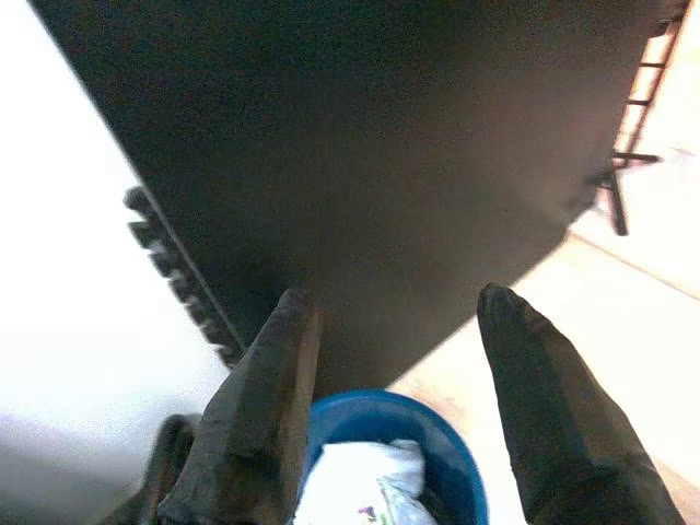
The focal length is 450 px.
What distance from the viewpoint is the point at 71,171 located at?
1.569ft

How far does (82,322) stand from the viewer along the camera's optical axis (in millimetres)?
577

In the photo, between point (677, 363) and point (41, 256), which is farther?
point (677, 363)

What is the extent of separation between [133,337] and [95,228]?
0.186 m

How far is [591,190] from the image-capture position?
1115 millimetres

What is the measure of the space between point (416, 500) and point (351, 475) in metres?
0.098

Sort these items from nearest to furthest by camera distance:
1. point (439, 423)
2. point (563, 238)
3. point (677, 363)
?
point (439, 423) < point (677, 363) < point (563, 238)

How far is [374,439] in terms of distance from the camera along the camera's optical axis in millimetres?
704

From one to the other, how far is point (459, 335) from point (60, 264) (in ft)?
2.420

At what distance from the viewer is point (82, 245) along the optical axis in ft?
1.726

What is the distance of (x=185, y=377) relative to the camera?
0.739m

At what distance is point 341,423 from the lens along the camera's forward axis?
2.248ft

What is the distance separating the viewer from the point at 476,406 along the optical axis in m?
0.848

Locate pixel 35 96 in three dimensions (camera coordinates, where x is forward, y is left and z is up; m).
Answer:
(0.424, 0.301, 0.155)

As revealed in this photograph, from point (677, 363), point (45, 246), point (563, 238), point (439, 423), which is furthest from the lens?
point (563, 238)

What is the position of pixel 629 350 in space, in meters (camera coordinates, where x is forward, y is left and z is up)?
(0.867, -0.543, -0.178)

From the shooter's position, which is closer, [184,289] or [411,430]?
[184,289]

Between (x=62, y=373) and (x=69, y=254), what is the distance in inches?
7.35

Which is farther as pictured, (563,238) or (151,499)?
(563,238)

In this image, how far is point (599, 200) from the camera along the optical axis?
1.147 meters

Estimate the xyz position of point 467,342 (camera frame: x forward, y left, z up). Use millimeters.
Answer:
(939, -243, -175)

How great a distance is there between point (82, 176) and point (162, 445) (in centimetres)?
39.1

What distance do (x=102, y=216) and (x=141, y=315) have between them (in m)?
0.165
